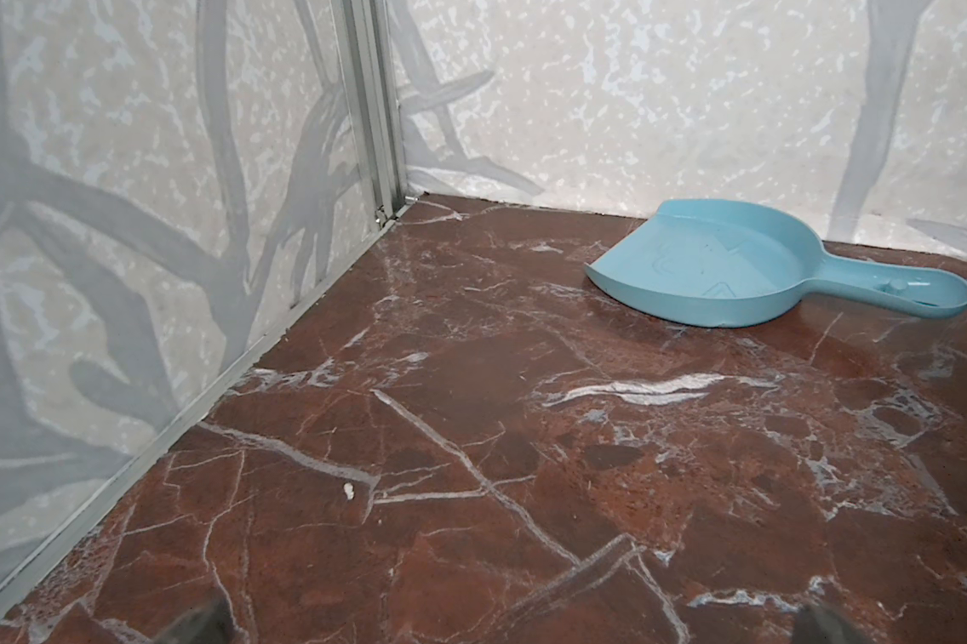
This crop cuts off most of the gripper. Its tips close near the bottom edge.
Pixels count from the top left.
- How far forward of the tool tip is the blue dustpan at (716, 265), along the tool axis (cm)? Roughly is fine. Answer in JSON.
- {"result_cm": 29}
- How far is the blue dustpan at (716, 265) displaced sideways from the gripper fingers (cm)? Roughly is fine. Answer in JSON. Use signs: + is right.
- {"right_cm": 14}
